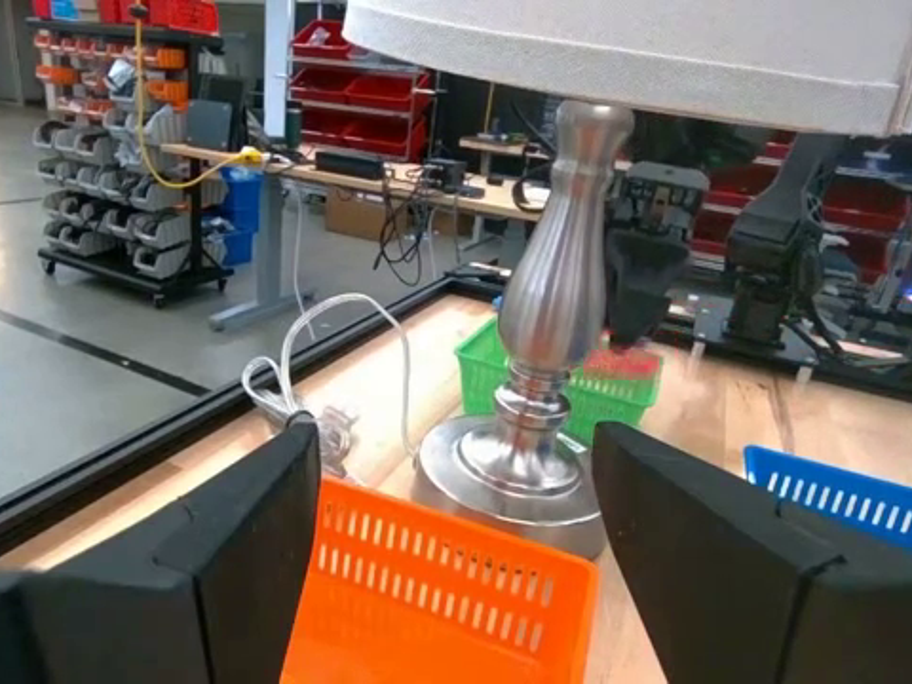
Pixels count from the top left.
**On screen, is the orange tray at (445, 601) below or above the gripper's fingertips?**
The orange tray at (445, 601) appears below the gripper's fingertips in the picture.

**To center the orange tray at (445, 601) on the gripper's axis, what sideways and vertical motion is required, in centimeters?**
The in-plane displacement from the gripper axis to the orange tray at (445, 601) amounts to 0.9 cm right and 16.0 cm down.

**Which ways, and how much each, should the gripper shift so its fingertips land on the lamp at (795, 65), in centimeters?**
Shift 11.3 cm right, 7.4 cm up and 11.5 cm forward.

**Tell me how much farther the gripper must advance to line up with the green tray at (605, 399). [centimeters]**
30.4 cm from the fingertips.

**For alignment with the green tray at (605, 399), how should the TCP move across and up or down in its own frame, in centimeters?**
To line the gripper up with the green tray at (605, 399) in its own frame, it should move 13.1 cm right and 12.9 cm down.

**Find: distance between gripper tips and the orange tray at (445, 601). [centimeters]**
Something like 21.3 cm.

